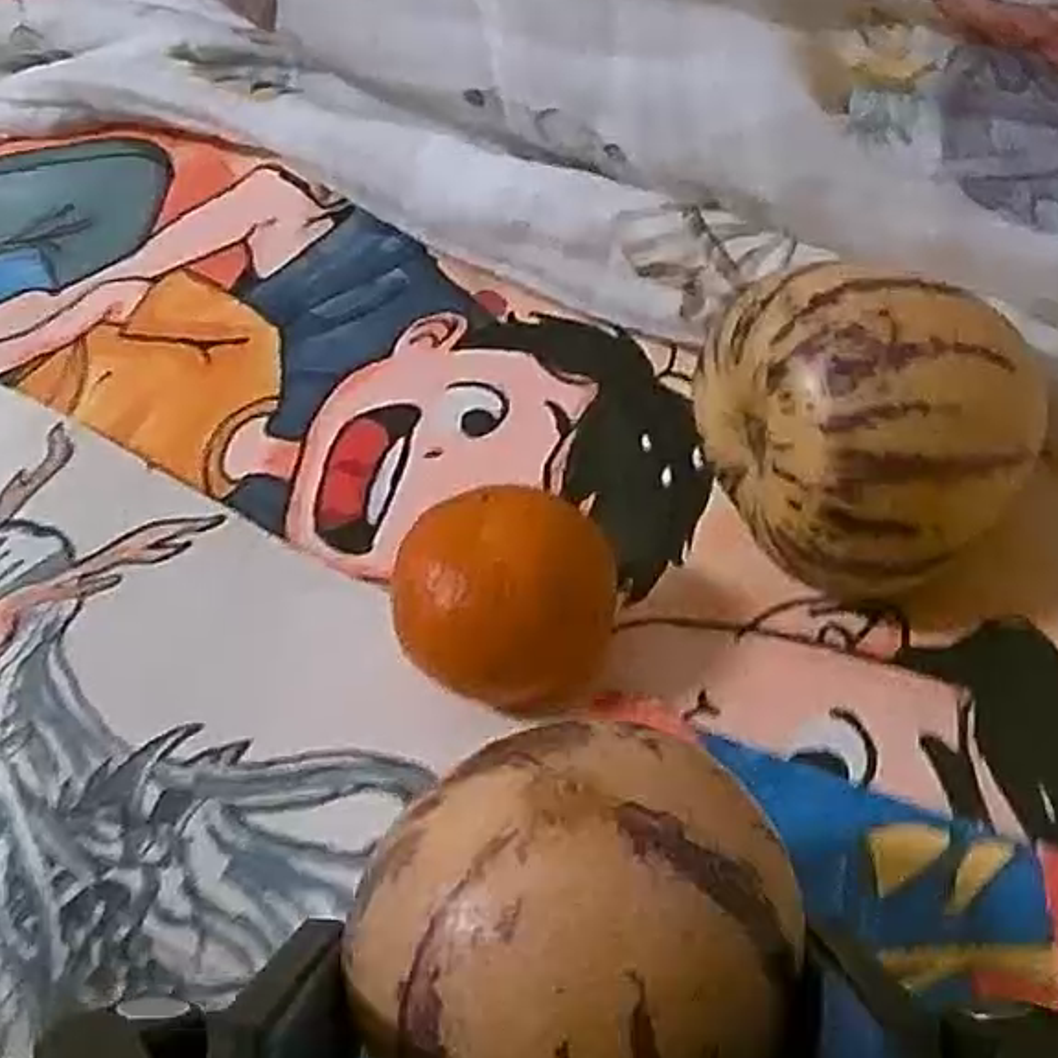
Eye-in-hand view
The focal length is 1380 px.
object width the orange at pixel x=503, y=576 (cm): 3
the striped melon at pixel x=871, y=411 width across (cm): 5
